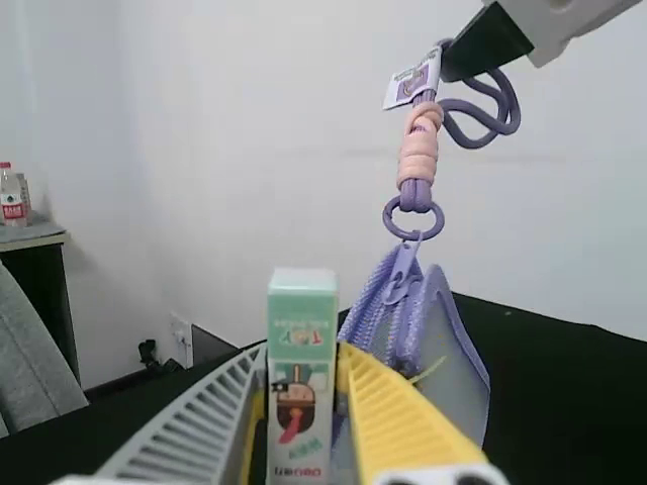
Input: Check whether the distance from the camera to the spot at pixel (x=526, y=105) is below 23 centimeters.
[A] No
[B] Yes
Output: [A] No
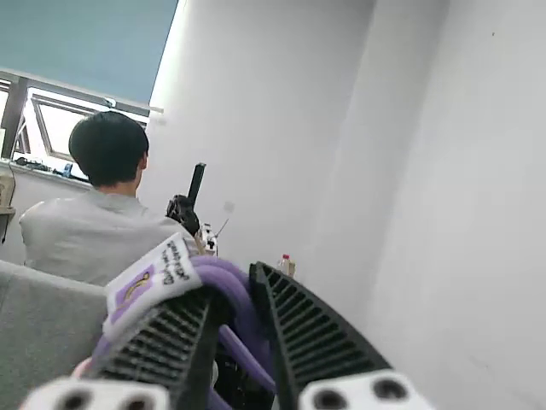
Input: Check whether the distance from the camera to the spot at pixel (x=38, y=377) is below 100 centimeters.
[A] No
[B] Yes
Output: [B] Yes
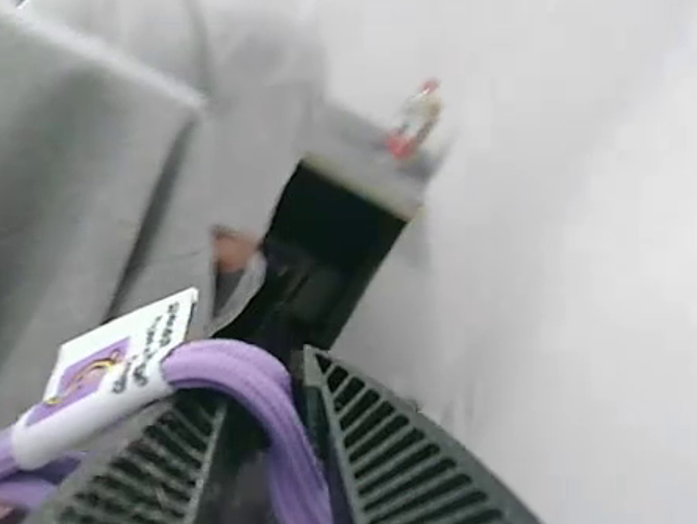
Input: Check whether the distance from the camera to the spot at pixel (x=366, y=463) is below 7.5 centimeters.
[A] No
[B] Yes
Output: [A] No
